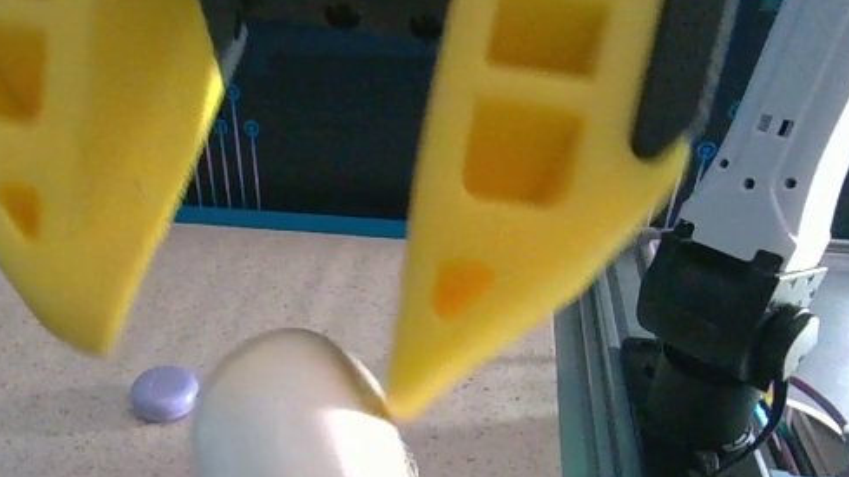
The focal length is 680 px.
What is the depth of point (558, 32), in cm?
6.8
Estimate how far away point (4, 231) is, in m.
0.070
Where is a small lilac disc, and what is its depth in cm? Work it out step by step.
Pixel: (162, 394)
Edges: (164, 366), (164, 422)
Size in the image = 422 - 366 = 56 px
True size ≈ 4.3 cm
Depth = focal length · true size / size in the image = 680 · 4.3 / 56 = 52.2 cm
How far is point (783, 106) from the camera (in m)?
0.327
